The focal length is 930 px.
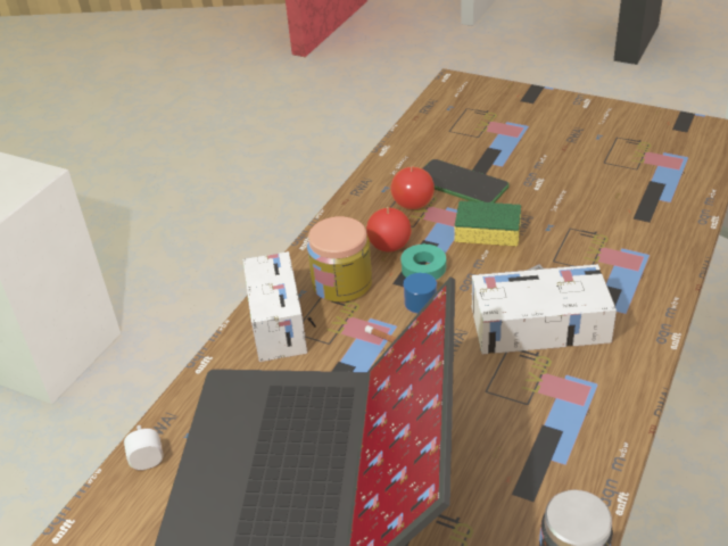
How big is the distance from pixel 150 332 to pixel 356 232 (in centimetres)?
147.5

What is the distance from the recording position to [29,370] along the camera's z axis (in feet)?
7.848

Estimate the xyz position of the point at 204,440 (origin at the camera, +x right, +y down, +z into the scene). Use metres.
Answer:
(-0.197, 0.207, 1.150)

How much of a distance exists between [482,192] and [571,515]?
730 millimetres

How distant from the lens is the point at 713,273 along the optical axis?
8.807ft

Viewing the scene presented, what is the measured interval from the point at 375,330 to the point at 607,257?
381 mm

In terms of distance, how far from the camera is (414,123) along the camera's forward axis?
1718mm

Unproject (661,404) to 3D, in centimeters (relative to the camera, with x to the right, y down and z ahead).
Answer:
(37.7, 16.6, 116.1)

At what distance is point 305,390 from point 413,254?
0.303 m

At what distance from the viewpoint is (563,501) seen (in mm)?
905

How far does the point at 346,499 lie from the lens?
1.068m

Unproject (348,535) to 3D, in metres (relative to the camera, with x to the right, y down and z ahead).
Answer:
(-0.017, 0.291, 1.029)

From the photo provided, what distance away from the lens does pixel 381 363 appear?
1185 millimetres

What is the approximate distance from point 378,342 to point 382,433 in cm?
22.6

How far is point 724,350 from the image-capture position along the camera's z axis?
8.020 ft

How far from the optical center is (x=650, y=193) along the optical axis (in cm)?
150.4

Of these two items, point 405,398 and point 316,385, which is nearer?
point 405,398

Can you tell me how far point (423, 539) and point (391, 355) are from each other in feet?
0.774

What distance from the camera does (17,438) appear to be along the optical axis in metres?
2.375
